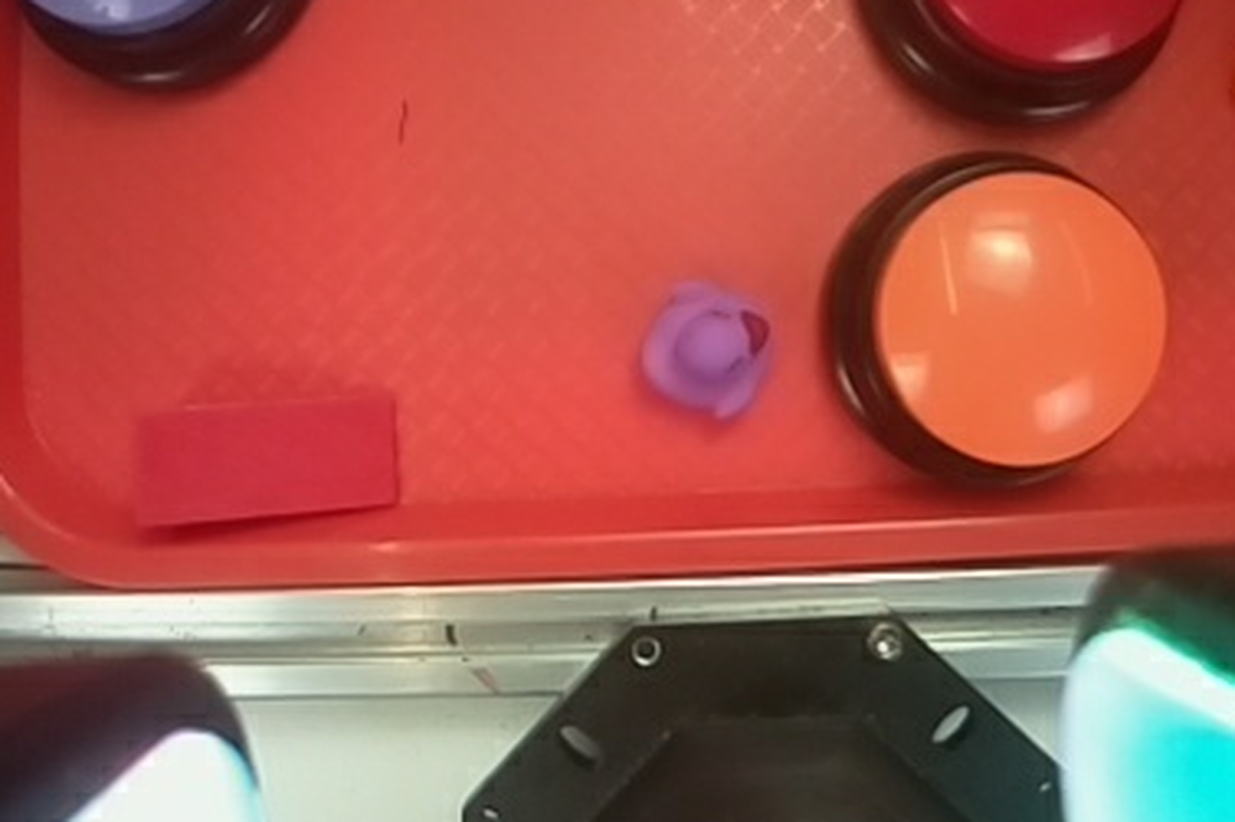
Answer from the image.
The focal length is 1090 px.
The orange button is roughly 7 cm across.
